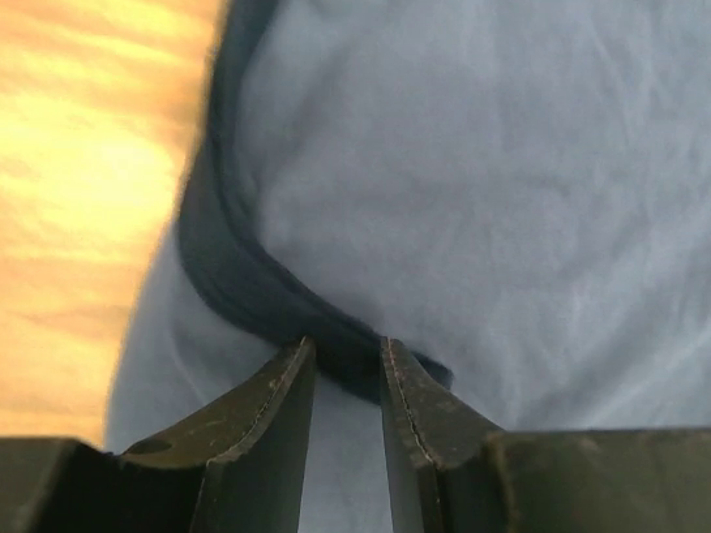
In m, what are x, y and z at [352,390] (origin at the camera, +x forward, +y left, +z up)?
(0.160, 0.001, -0.039)

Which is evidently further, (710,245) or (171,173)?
(710,245)

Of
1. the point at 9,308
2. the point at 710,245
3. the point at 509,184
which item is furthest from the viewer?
the point at 710,245

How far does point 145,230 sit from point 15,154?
35 millimetres

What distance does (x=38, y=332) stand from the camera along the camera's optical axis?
0.453 ft

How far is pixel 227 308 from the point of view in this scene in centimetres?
15.0

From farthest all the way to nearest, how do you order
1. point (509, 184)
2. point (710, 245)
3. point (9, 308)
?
point (710, 245) > point (509, 184) > point (9, 308)

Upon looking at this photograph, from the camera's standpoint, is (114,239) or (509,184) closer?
(114,239)

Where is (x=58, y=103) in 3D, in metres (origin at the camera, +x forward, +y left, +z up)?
(0.129, 0.074, 0.040)

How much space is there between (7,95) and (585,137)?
161mm

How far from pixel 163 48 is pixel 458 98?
0.265 ft

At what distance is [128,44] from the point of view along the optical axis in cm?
13.0

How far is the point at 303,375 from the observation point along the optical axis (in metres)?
0.124

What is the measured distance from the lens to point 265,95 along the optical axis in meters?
0.137

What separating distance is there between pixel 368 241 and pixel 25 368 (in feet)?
0.332

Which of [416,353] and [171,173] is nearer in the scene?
[171,173]

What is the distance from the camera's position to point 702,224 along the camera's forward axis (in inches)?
6.99

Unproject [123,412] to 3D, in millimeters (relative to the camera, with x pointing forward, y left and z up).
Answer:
(146, 67, -42)

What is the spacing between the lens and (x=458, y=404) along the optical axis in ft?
0.299

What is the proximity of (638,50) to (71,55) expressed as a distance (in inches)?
6.38

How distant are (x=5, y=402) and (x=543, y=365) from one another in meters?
0.165

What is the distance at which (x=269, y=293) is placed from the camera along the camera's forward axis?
0.150 meters

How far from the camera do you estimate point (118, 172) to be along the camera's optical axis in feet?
0.444
